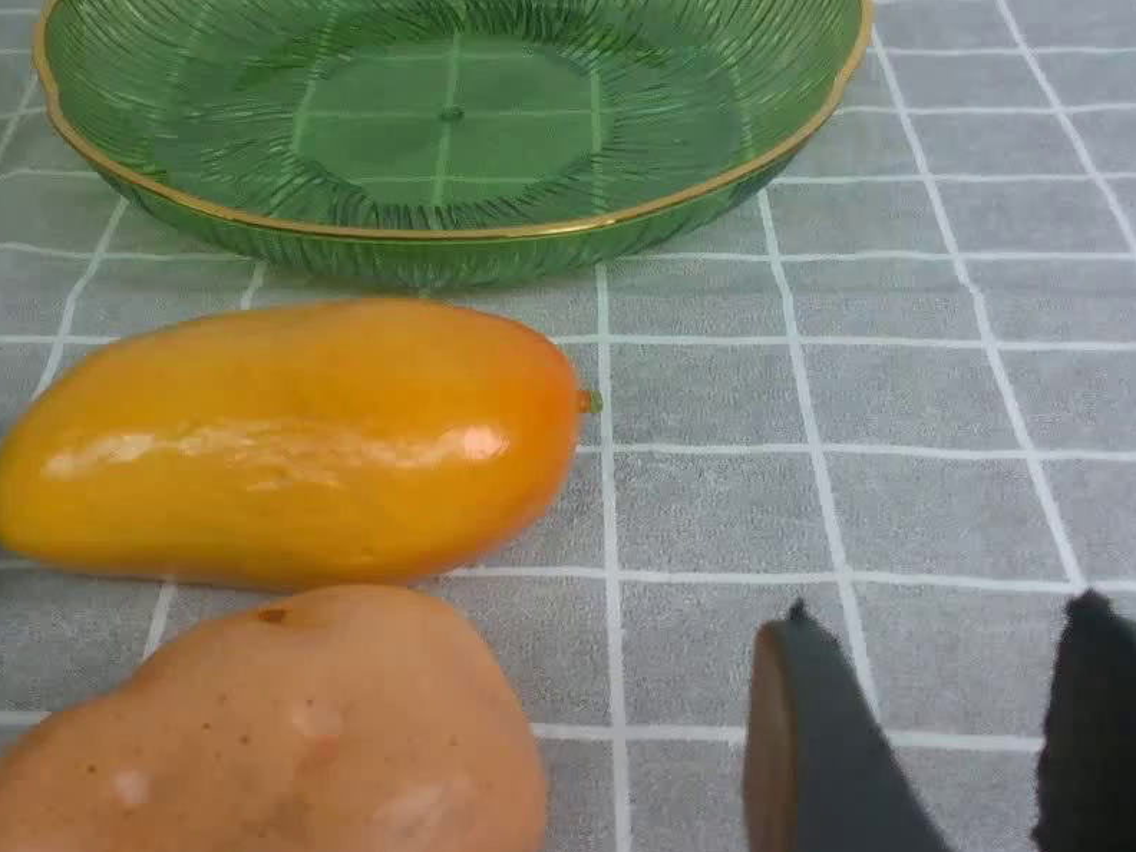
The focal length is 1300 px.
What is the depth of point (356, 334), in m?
0.266
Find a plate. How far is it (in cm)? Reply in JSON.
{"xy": [429, 75], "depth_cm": 44.5}
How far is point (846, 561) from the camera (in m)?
0.279
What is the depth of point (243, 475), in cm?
24.6
